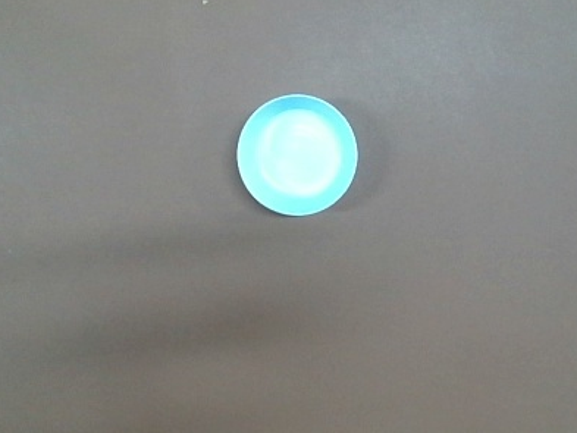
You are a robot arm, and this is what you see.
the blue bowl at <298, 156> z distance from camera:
597 millimeters.
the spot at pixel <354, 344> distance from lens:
634 millimeters.
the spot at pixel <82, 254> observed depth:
638 millimeters.
